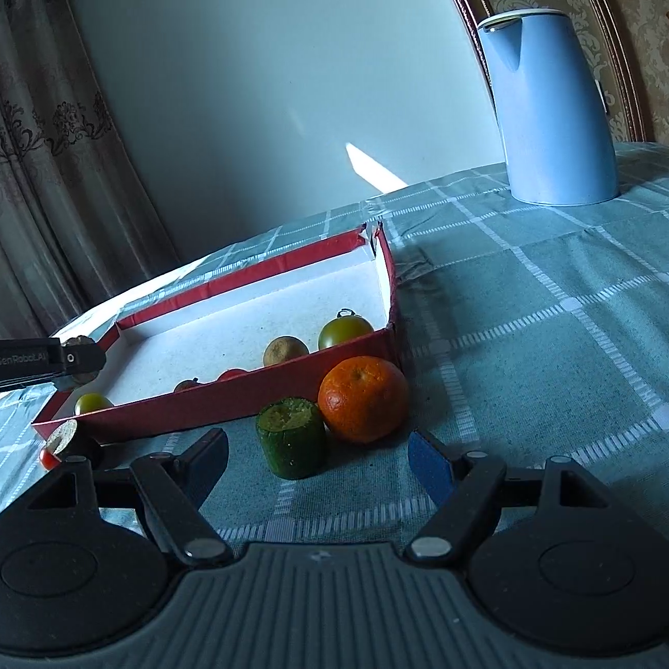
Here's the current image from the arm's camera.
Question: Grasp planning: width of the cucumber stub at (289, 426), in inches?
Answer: about 1.2 inches

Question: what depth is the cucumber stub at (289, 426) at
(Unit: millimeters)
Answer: about 170 millimeters

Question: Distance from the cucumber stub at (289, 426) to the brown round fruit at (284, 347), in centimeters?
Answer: about 7.4 centimeters

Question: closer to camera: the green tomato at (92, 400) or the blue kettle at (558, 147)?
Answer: the green tomato

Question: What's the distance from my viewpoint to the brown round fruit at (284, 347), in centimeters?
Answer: about 23.5 centimeters

